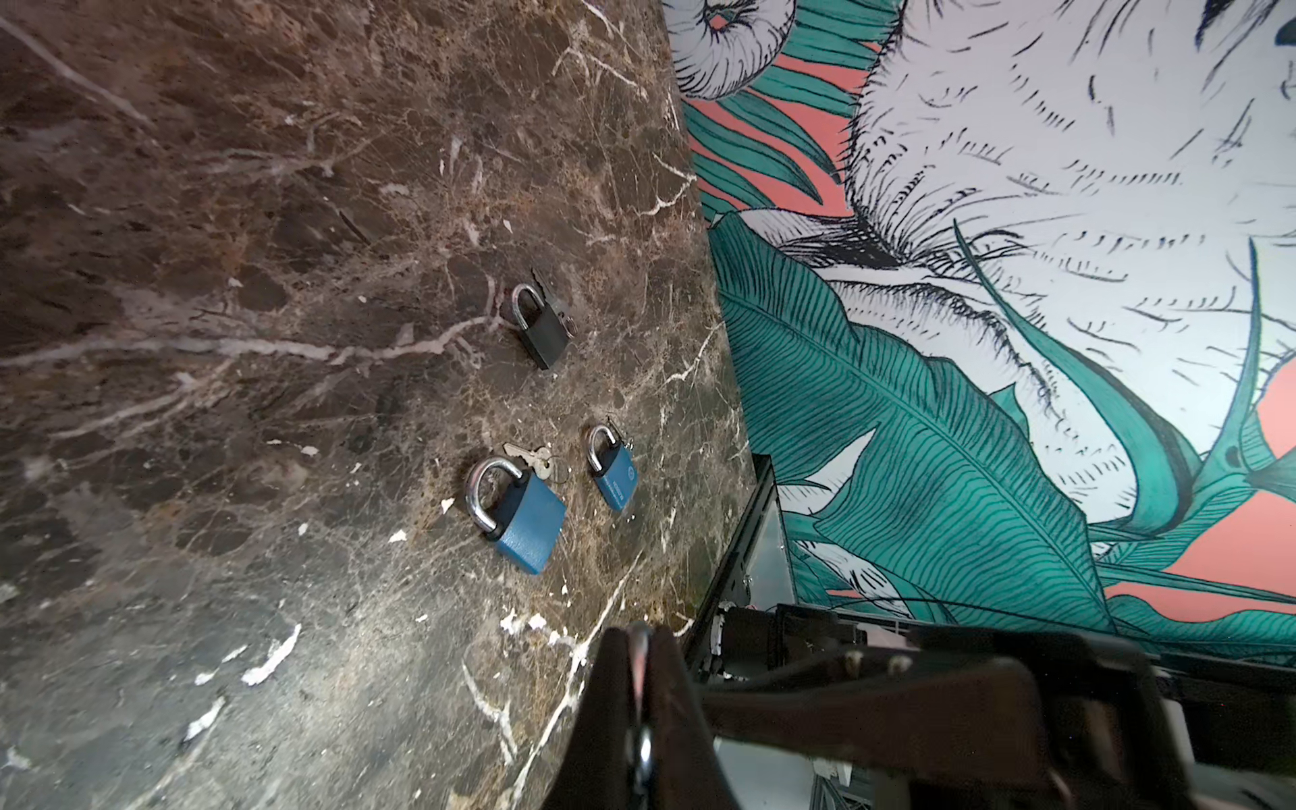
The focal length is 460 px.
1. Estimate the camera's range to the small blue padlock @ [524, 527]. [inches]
10.3 inches.
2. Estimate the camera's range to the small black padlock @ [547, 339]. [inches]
11.7 inches.
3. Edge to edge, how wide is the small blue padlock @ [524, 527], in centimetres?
4.2 centimetres.
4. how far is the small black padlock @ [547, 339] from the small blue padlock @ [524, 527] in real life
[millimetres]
111 millimetres.
